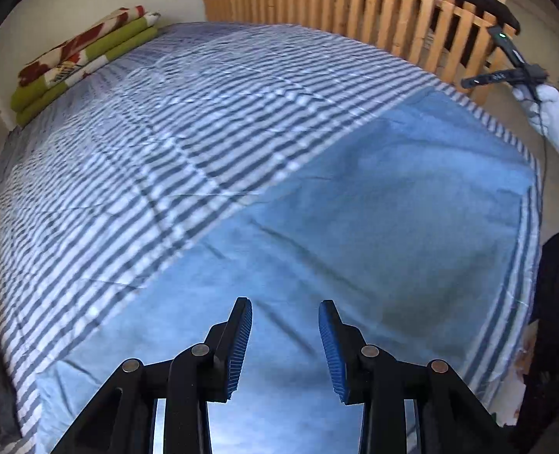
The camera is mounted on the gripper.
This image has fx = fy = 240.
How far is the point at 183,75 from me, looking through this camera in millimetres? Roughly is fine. 407 millimetres
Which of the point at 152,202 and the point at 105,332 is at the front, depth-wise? the point at 105,332
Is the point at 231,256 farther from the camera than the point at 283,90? no
